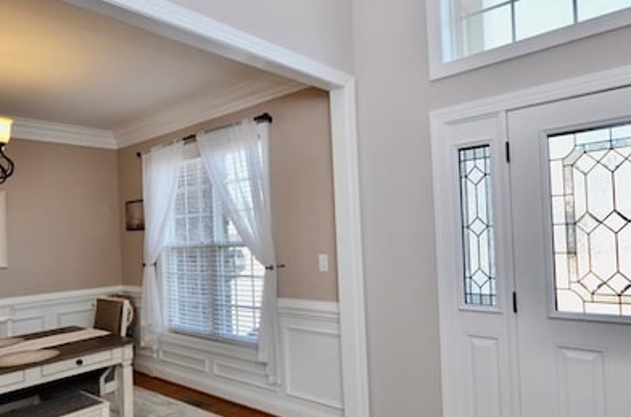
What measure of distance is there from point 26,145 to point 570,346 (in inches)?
193

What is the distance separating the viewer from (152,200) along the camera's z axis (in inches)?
175

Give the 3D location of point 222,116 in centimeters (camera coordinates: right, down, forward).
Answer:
(-80, -78, 390)

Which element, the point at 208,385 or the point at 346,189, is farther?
the point at 208,385

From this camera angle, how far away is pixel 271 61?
2.45 metres

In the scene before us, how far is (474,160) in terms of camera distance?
2.44 meters

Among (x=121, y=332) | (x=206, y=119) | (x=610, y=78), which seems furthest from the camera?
(x=206, y=119)

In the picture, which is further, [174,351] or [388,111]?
[174,351]

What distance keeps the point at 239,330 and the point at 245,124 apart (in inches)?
67.7

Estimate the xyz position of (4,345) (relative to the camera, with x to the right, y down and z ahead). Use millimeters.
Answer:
(-2045, 903, 2914)

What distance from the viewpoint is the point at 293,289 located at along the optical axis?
3375mm

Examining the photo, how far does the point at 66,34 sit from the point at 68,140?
2346mm

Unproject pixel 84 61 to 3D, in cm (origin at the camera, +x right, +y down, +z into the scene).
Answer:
(-158, -100, 312)

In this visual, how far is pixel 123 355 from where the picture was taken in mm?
2914

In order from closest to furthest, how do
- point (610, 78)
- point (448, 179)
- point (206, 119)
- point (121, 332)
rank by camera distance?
point (610, 78) < point (448, 179) < point (121, 332) < point (206, 119)

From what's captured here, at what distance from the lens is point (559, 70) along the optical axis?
85.1 inches

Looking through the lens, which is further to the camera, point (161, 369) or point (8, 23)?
point (161, 369)

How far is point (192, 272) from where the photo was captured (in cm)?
421

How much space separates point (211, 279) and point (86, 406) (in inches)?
62.8

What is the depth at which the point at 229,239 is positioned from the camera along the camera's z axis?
3.89 metres

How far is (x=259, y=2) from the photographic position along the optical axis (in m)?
2.39

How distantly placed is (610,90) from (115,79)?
10.6 ft

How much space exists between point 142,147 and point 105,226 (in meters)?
1.00
